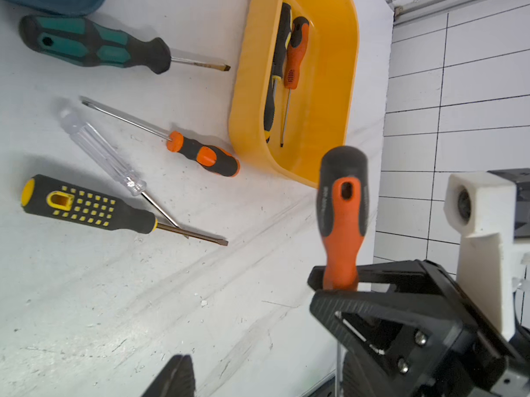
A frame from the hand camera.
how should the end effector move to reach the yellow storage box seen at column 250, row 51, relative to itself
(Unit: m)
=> Left by 0.010 m, then up by 0.079 m, then forward by 0.272 m.
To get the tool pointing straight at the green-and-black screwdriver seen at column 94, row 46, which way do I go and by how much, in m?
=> Left by 0.115 m, then up by 0.085 m.
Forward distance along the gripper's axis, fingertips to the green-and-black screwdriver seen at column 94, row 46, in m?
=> 0.164 m.
